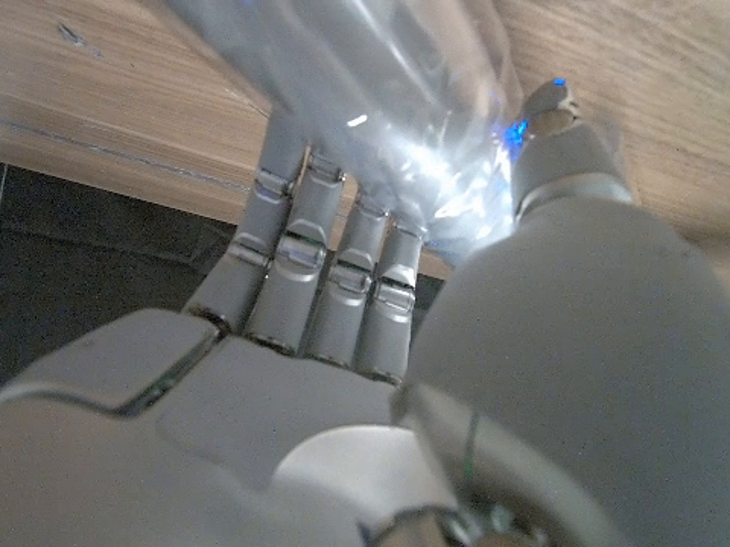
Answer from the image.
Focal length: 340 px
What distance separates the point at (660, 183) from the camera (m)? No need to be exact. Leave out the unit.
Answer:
0.22
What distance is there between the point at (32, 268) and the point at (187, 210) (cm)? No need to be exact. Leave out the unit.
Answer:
30
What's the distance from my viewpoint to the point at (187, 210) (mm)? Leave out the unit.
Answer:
625
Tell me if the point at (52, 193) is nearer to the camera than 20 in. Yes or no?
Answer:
No.
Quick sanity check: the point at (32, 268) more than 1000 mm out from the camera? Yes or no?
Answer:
No.
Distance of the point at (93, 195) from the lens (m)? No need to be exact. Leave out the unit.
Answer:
0.63
